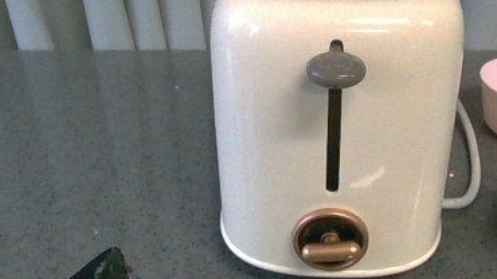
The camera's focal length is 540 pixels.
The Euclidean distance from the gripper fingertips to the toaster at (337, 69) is 0.125 meters.
